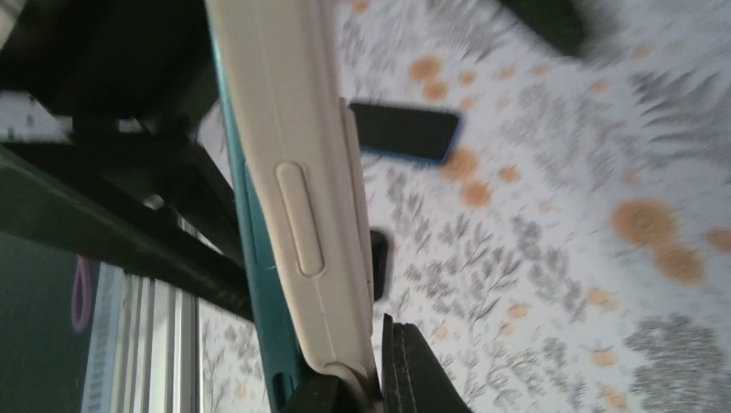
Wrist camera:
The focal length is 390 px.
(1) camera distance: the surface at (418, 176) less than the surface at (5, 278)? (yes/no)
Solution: Yes.
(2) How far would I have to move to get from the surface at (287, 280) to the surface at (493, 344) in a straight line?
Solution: 31.0 cm.
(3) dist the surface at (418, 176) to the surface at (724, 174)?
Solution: 26.3 cm.
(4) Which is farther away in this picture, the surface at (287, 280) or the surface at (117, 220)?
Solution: The surface at (117, 220).
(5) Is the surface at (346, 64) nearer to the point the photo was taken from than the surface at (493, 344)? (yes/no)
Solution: No.
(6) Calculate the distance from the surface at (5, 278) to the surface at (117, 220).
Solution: 60.1 cm.
